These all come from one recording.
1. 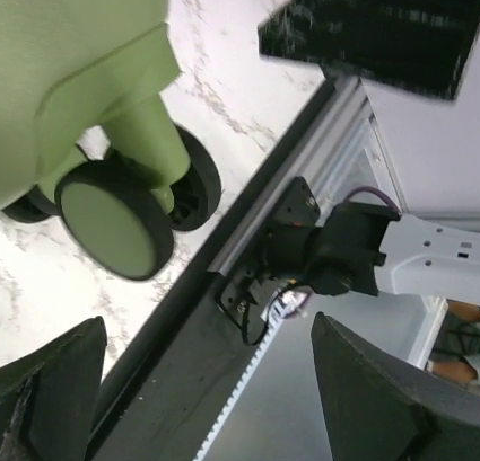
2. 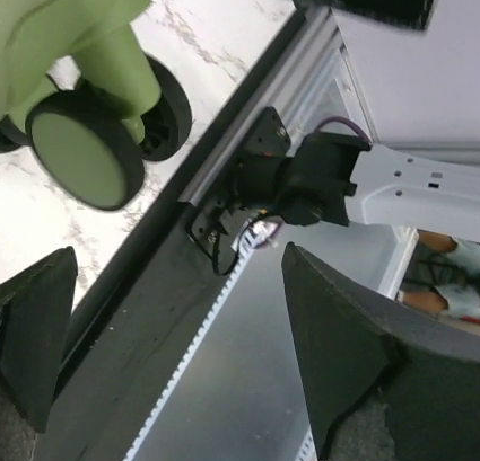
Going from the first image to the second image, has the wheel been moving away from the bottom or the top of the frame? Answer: the bottom
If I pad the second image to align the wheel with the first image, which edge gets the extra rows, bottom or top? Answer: top
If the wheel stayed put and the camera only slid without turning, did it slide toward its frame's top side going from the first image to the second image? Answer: no
